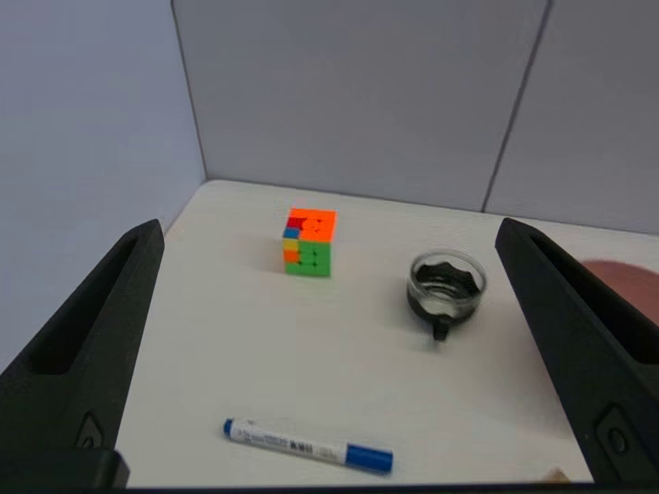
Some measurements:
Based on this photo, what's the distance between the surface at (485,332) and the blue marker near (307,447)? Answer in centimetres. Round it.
22
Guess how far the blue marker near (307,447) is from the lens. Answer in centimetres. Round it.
37
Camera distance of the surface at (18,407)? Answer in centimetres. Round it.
6
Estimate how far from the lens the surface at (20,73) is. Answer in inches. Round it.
13
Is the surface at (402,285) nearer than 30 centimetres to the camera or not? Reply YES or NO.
NO
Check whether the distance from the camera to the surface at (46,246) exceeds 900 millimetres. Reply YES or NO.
NO
